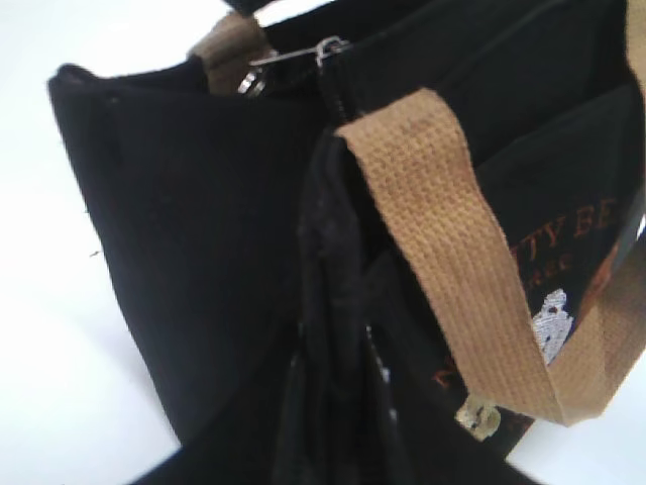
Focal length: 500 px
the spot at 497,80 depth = 115 mm
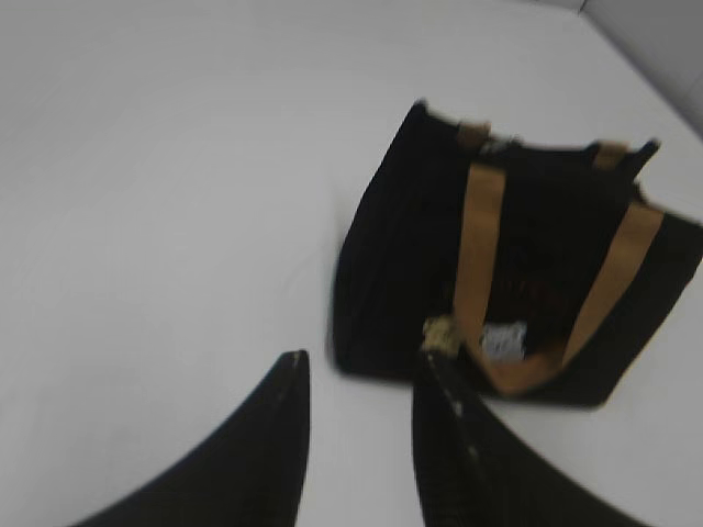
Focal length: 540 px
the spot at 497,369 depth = 285 mm
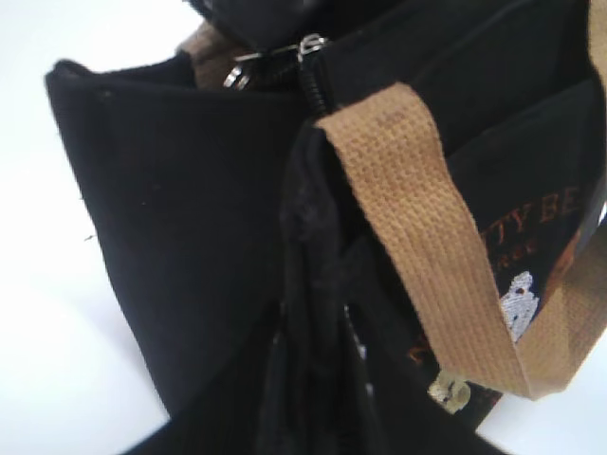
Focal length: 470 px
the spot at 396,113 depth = 94 mm
